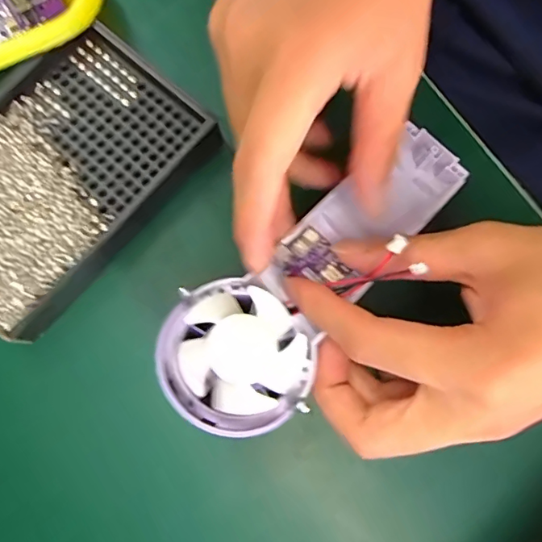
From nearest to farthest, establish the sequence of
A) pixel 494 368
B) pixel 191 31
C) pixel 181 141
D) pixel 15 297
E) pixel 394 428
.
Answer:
1. pixel 494 368
2. pixel 394 428
3. pixel 15 297
4. pixel 181 141
5. pixel 191 31

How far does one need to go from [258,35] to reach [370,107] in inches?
2.16

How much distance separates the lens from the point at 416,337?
0.176 m

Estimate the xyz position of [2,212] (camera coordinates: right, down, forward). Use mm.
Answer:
(-123, -27, 228)

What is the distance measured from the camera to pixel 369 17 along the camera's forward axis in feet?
0.557

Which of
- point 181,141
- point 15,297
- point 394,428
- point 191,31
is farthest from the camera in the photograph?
point 191,31

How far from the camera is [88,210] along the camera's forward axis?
23.7cm

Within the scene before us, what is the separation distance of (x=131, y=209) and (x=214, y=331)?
0.077m

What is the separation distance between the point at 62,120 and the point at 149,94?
0.044 metres

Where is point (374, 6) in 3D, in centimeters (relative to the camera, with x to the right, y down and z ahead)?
(3.5, -9.0, 17.0)

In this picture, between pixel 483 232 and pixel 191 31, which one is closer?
pixel 483 232

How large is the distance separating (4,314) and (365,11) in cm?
19.2

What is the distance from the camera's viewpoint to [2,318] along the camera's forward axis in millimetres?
220

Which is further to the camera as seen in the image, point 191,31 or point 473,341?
point 191,31

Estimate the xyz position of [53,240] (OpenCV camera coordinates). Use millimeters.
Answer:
(-100, -14, 230)

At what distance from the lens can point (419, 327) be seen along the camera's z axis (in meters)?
0.180

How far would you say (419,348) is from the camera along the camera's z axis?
173 mm

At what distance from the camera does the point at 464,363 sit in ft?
0.541

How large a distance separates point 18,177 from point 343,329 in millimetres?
167

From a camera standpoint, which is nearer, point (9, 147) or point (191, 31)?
point (9, 147)

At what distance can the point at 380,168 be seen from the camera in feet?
0.672

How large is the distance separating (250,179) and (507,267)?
100mm

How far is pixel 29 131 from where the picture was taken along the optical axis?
242 mm
